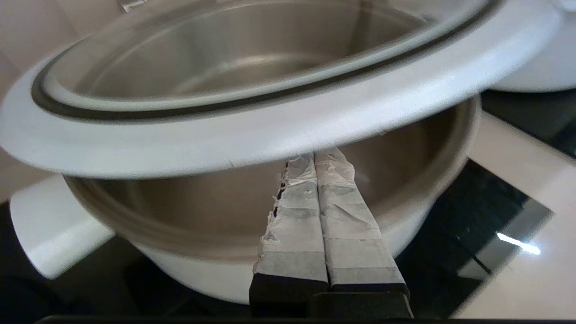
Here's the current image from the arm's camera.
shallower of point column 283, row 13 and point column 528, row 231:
point column 528, row 231
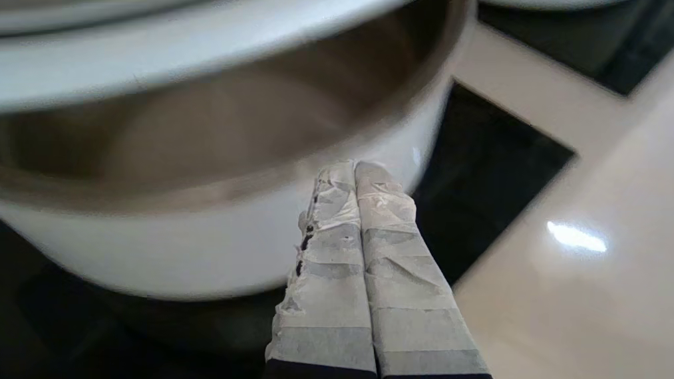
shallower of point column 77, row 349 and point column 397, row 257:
point column 397, row 257
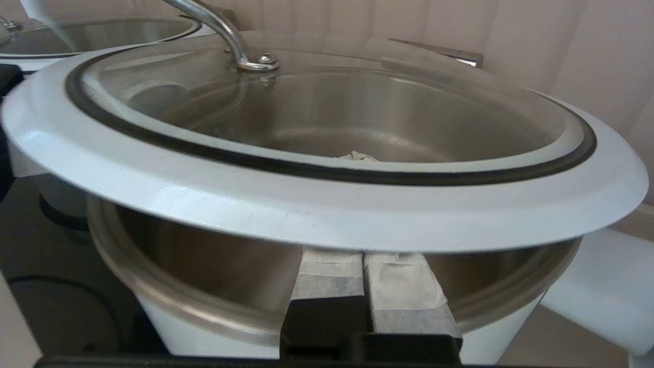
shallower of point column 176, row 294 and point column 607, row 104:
point column 176, row 294
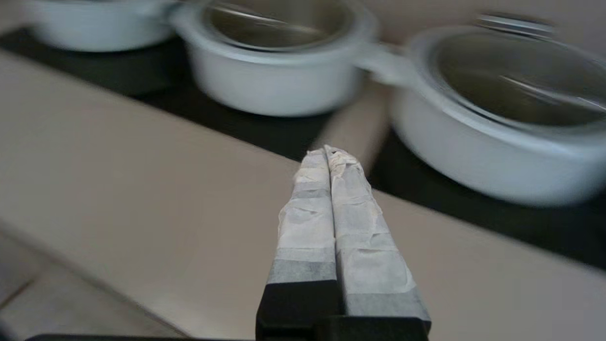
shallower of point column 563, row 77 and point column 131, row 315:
point column 131, row 315
